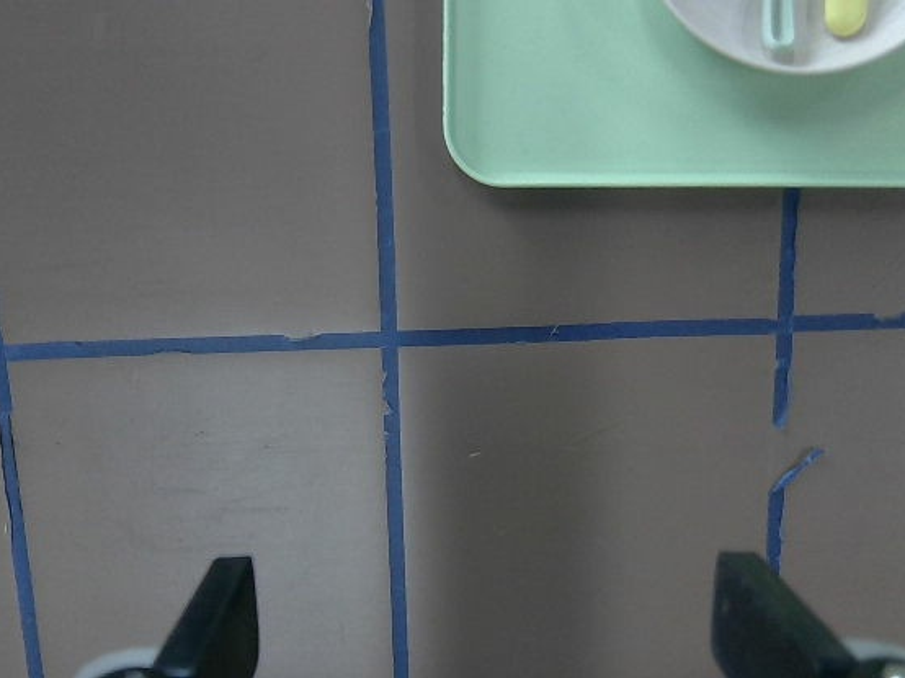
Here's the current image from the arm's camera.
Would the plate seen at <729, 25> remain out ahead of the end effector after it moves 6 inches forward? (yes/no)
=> Yes.
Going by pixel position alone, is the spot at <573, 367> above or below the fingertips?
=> Above.
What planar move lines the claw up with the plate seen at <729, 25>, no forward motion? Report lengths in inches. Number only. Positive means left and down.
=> -5.9, -7.2
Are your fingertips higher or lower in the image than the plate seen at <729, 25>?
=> Lower.
